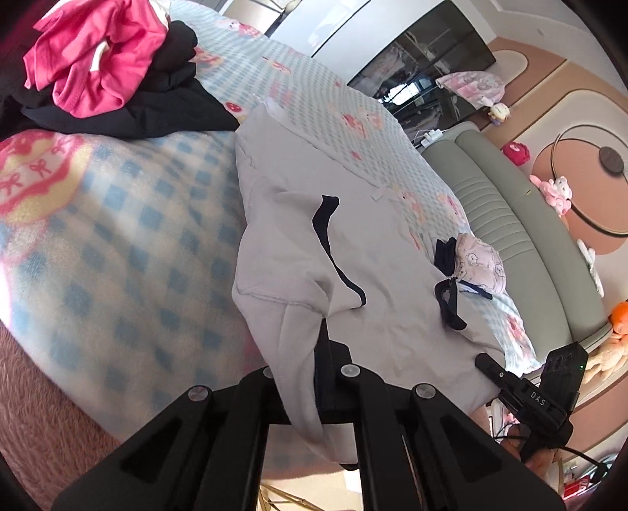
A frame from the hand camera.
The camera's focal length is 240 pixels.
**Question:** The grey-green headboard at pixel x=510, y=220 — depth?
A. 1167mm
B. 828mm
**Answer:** B

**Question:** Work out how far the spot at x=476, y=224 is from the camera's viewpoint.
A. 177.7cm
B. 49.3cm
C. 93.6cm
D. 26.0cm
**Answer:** C

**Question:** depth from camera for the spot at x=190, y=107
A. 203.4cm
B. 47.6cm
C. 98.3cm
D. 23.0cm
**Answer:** D

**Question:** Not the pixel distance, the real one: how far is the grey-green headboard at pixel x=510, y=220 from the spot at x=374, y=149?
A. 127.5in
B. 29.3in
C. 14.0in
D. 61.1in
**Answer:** B

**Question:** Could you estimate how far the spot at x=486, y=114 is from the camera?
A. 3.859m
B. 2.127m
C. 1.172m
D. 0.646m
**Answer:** C

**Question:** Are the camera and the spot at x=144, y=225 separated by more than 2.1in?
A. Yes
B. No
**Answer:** A

